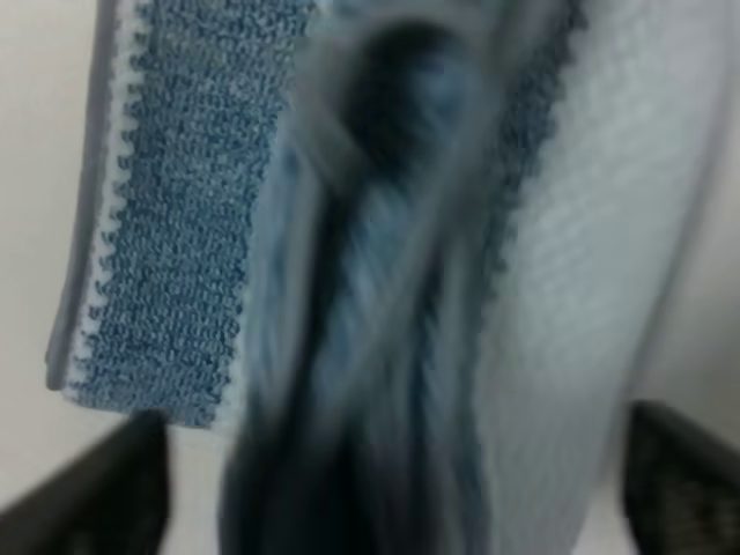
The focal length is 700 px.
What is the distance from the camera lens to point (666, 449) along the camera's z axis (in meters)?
0.104

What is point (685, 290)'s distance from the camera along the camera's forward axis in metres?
0.267

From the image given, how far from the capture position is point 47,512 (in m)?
0.086

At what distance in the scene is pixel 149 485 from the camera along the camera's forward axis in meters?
0.107

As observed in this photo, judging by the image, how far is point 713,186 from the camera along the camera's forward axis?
0.835 ft

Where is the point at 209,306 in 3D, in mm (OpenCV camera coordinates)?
(-54, 9, 232)

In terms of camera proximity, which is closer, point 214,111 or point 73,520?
point 73,520

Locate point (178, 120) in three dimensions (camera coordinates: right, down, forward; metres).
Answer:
(-0.058, -0.048, 0.213)

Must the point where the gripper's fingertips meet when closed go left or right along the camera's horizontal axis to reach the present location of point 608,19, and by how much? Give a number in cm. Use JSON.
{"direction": "right", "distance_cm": 5.9}

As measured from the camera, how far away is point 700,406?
28.2cm

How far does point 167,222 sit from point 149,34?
0.056m

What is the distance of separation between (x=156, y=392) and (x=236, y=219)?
2.67 inches

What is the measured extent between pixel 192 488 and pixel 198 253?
10.9 centimetres

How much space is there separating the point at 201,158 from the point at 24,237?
8.0 cm

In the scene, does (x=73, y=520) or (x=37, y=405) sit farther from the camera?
(x=37, y=405)

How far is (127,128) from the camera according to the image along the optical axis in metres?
0.214

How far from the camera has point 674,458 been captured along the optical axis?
4.01 inches

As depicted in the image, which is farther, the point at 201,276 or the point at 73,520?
the point at 201,276

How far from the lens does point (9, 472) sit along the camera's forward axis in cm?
27.9

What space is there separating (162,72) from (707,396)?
9.15 inches

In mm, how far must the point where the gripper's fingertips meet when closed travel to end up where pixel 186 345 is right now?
133

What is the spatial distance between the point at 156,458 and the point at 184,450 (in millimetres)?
176

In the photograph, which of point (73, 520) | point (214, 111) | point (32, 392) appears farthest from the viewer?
point (32, 392)

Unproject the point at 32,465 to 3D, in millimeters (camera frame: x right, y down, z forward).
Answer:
(-133, 73, 278)

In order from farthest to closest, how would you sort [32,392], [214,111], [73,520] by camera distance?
1. [32,392]
2. [214,111]
3. [73,520]

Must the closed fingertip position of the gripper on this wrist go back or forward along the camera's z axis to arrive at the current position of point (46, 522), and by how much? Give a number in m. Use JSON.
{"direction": "back", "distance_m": 0.036}

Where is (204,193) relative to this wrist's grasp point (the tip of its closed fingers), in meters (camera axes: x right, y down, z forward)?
(-0.055, -0.057, 0.100)
